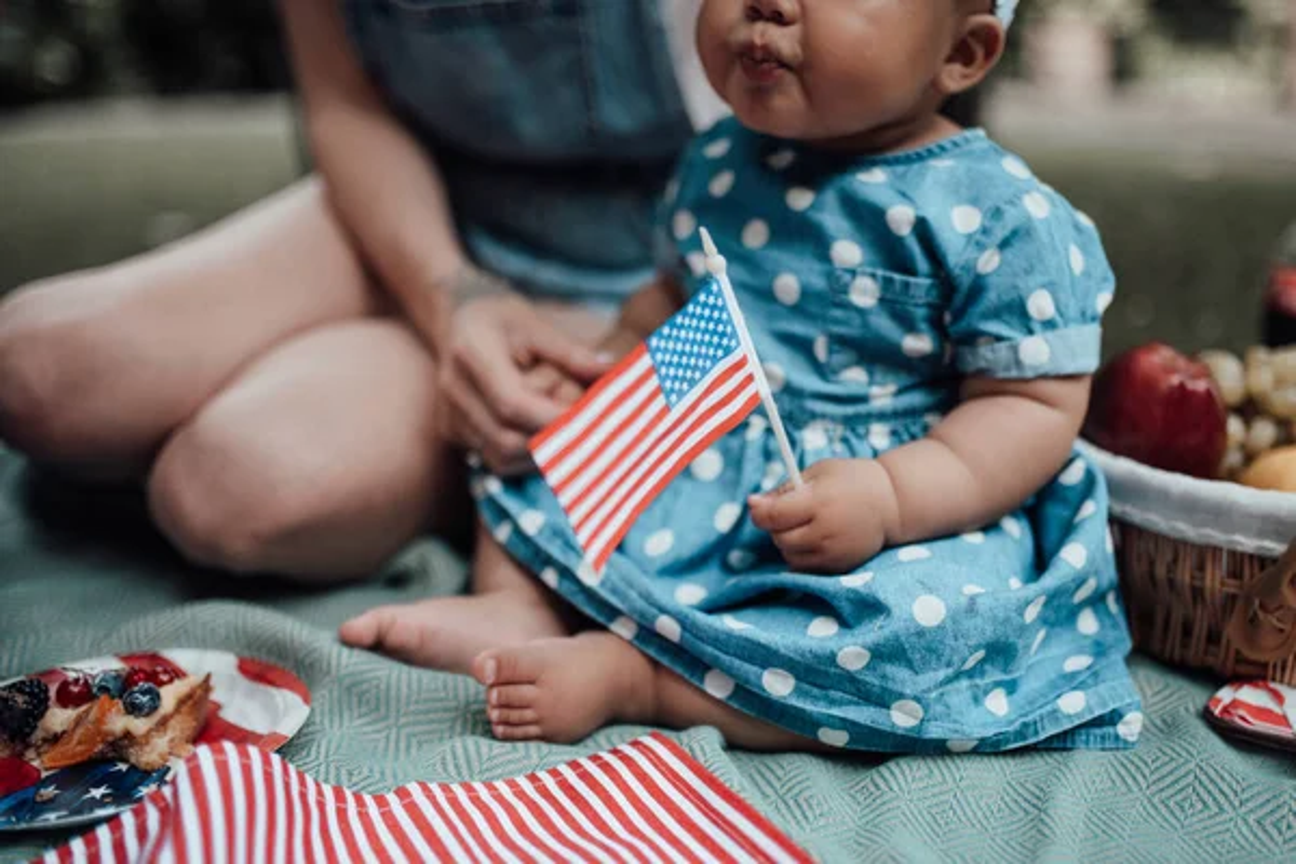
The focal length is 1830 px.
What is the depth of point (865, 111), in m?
0.896
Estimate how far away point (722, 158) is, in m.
1.007
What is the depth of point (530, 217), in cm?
117.7
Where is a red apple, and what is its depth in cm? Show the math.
Position in the image: (1161, 411)
Opposite edges: (1096, 376), (1227, 448)
Size in the image = sqrt((1227 - 1096)**2 + (448 - 376)**2) = 149 px
Real size ~ 8.2 cm
Distance from the camera = focal length * real size / size in the image = 1830 * 8.2 / 149 = 100.7 cm
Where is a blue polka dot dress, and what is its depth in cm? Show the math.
Position in the image: (869, 392)
Opposite edges: (862, 158), (882, 748)
Size in the image = sqrt((882 - 862)**2 + (748 - 158)**2) = 590 px
Real size ~ 30.1 cm
Distance from the camera = focal length * real size / size in the image = 1830 * 30.1 / 590 = 93.4 cm
